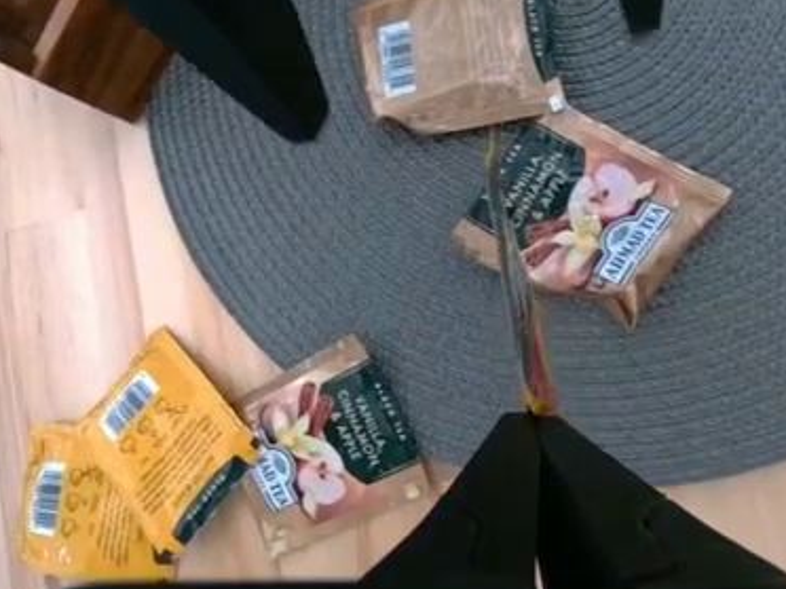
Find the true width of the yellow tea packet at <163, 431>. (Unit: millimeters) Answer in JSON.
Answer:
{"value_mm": 59}
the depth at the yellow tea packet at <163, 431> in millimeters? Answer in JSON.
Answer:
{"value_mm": 277}
